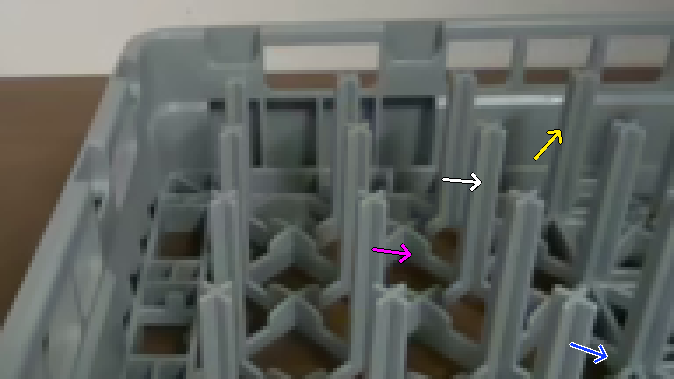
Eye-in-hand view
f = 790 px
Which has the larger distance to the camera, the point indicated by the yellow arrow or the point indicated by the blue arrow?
The more distant is the point indicated by the yellow arrow.
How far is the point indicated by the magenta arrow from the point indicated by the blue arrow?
About 97 mm.
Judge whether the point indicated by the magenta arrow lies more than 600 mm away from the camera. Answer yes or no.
No.
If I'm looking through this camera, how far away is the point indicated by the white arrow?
Maybe 387 mm.
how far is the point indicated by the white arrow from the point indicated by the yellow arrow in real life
Best guess: 69 mm.
